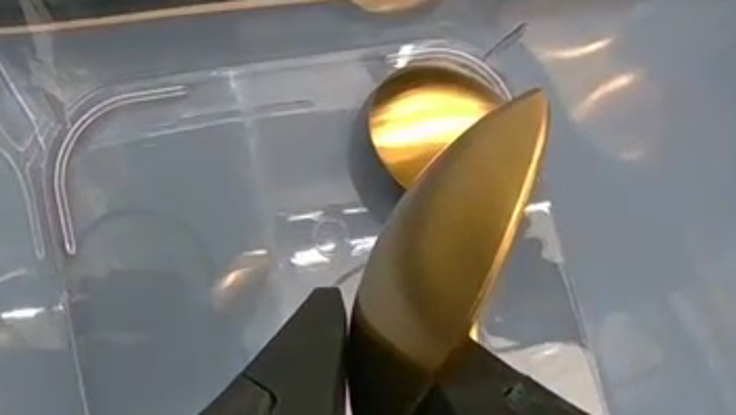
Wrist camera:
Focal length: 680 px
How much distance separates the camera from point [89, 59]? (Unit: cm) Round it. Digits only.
18
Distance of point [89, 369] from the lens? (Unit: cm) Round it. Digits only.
16
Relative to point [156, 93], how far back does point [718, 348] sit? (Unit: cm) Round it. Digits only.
5
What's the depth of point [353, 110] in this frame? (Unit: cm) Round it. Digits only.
20
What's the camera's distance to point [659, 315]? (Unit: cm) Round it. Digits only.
23
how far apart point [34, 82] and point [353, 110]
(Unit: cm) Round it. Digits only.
9
